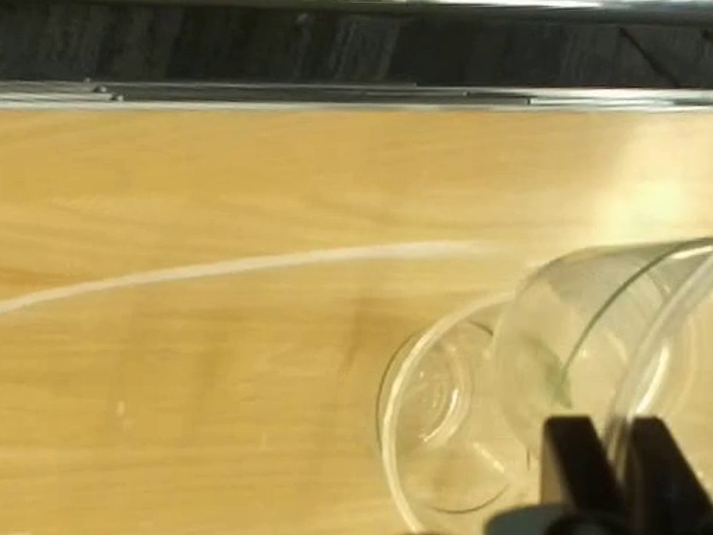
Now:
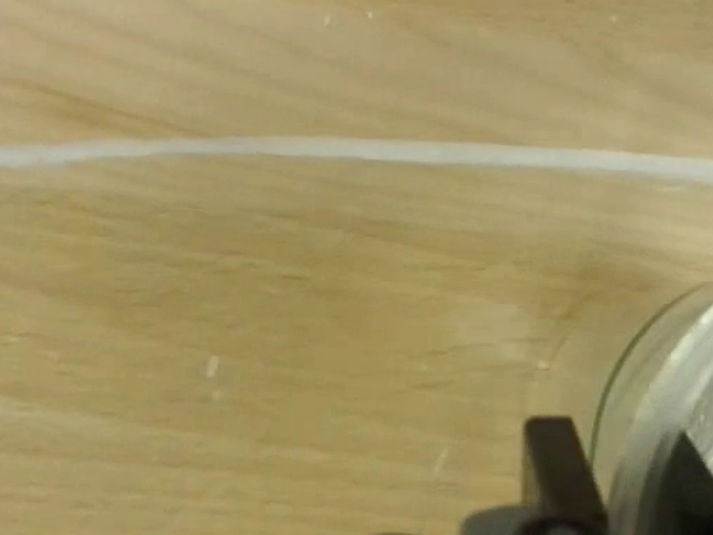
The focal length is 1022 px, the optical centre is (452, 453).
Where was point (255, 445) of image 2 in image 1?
[153, 450]
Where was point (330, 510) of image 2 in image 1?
[204, 481]
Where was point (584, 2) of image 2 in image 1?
[299, 172]
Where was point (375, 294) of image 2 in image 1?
[209, 352]
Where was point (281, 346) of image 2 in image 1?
[160, 390]
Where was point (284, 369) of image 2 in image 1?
[164, 404]
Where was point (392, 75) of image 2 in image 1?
[198, 229]
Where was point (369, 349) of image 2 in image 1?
[211, 384]
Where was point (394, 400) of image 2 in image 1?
[231, 411]
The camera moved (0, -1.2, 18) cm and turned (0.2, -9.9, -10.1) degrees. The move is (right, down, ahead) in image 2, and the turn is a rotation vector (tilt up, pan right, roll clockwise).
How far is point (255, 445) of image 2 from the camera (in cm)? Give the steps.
Same point in image 1: (153, 450)
Lens distortion: small
Without the rotation = (153, 450) rotated by (-0.2, 9.9, 10.1) degrees = (341, 418)
Shift in x = 341 − 255 = 86 px
Pixels from centre = 341 − 452 = -111 px
Depth = (focal length × move right − pixels from centre × move ahead) ÷ shift = (1022 × 0 − (-111) × 18) ÷ 86 = (0 − (-1998)) ÷ 86 = 1998 ÷ 86 = 23.2 cm
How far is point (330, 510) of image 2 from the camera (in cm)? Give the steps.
Same point in image 1: (204, 481)
Lens distortion: small
Without the rotation = (204, 481) rotated by (-0.2, 9.9, 10.1) degrees = (383, 456)
Shift in y = 456 − 510 = -54 px
Pixels from centre = 456 − 453 = 3 px
Depth = (focal length × move down − pixels from centre × move ahead) ÷ shift = (1022 × (-1.2) − 3 × 18) ÷ (-54) = (-1226.4 − 54) ÷ (-54) = -1280.4 ÷ (-54) = 23.7 cm
